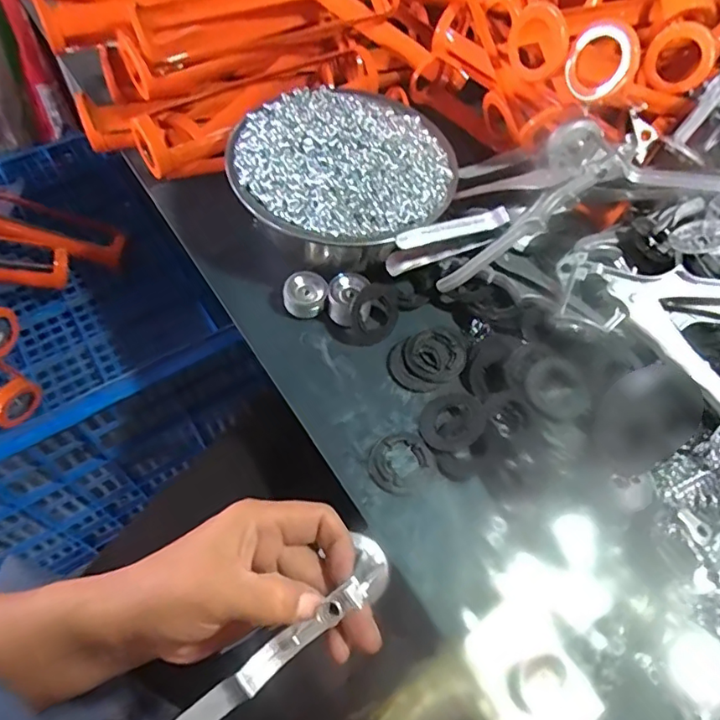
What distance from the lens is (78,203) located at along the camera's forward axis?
805 millimetres

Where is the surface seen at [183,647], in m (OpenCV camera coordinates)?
(-0.089, 0.144, 0.272)

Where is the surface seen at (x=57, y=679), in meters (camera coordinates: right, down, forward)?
(-0.159, 0.168, 0.285)

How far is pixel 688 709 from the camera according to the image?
1.040 ft

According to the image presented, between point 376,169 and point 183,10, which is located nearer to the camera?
point 376,169

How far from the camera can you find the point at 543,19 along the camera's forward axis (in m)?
0.42

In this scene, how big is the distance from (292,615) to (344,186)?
0.994 ft

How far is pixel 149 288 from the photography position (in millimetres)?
665

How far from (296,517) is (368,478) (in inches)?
4.03

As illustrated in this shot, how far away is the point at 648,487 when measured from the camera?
37.4 cm

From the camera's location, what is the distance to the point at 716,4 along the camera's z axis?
49.3 cm

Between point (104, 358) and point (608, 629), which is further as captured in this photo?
point (104, 358)

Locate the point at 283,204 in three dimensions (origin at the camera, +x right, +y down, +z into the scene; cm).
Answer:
(-5.7, -11.6, 41.0)

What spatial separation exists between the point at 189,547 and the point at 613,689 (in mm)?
266

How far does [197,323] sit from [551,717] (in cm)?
53.2

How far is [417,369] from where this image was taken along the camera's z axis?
0.43m

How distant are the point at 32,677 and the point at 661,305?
47.0 cm

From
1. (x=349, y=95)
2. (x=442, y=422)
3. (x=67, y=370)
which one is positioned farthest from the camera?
(x=67, y=370)

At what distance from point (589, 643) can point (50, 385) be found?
597 mm

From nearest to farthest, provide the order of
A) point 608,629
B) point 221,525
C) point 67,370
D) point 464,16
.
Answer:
1. point 221,525
2. point 608,629
3. point 464,16
4. point 67,370

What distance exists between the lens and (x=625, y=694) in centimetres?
32.5

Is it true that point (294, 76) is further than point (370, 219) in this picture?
Yes

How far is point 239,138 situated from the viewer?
44.3cm
